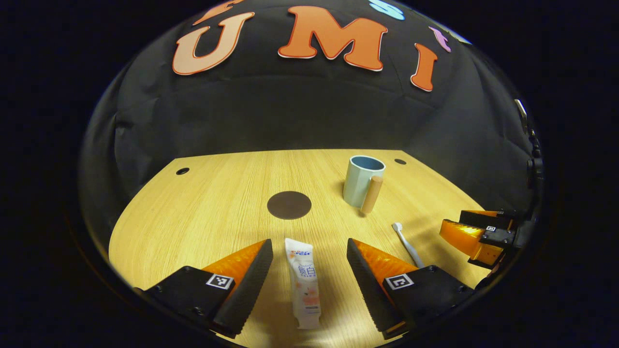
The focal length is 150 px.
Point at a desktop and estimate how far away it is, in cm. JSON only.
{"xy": [203, 213], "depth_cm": 23.6}
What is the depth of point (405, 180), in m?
0.393
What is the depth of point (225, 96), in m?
0.377
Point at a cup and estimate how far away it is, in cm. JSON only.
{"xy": [363, 181], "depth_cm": 25.4}
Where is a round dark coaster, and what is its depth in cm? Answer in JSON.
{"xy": [289, 205], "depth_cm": 28.2}
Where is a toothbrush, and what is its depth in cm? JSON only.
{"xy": [407, 244], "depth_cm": 19.7}
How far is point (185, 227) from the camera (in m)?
0.195
